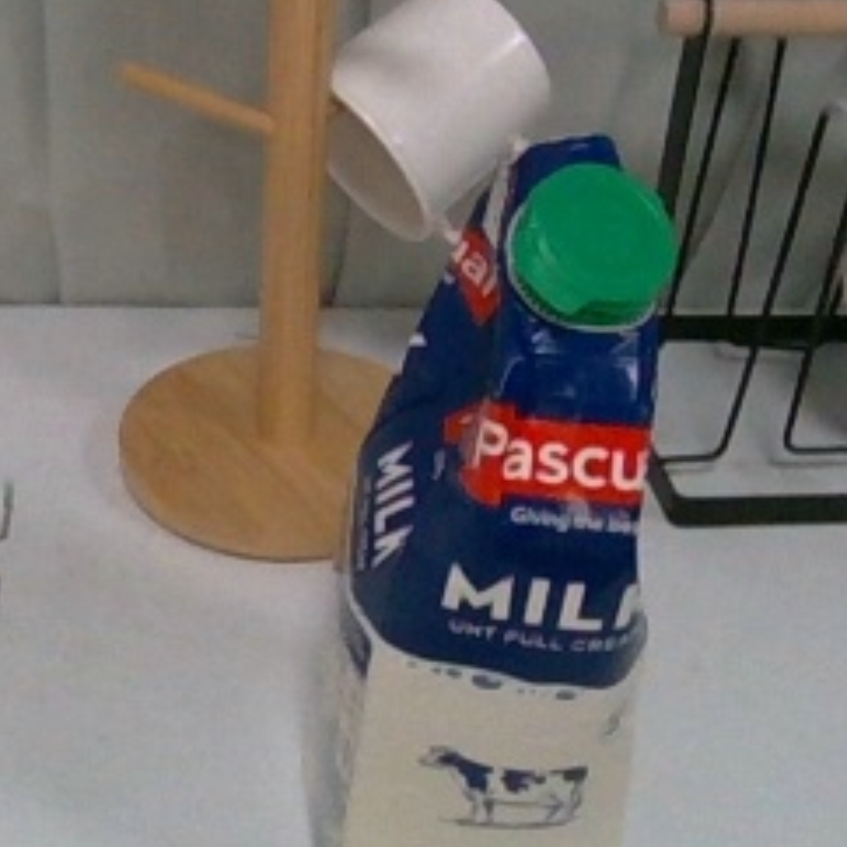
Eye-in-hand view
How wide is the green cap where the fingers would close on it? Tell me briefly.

The green cap: about 2.9 cm.

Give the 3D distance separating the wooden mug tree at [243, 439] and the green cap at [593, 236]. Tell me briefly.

About 27.6 cm apart.

